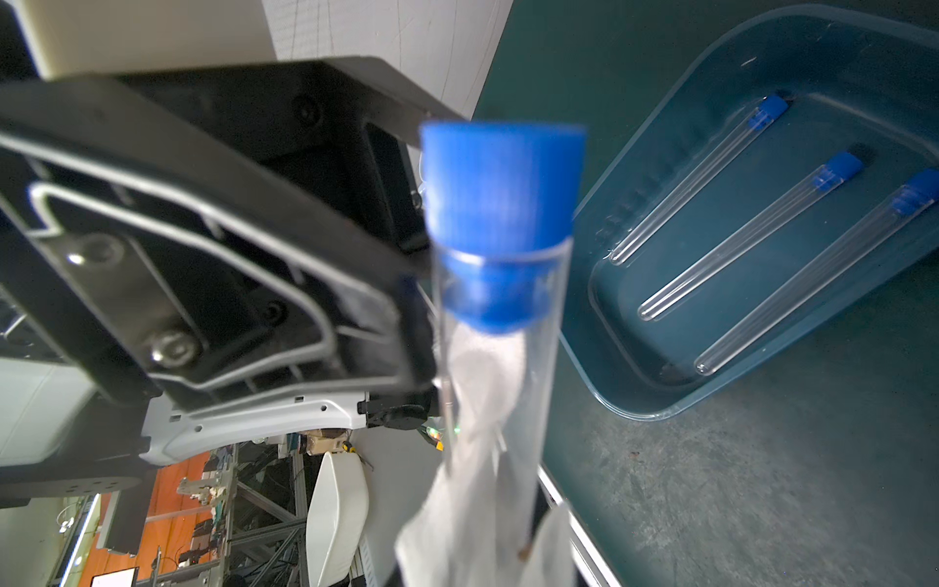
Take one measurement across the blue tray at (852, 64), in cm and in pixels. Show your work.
Real size ~ 16.8 cm
Edge pixels: (679, 81), (832, 315)
Size in pixels = sqrt((832 - 679)**2 + (315 - 81)**2) = 280 px
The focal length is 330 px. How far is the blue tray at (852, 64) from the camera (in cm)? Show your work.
Depth = focal length * real size / size in pixels = 330 * 16.8 / 280 = 19.8 cm
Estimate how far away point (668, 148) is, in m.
0.263
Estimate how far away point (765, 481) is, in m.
0.216
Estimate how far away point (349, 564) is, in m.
0.672
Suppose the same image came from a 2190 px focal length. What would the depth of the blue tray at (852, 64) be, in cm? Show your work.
Depth = focal length * real size / size in pixels = 2190 * 16.8 / 280 = 131.4 cm
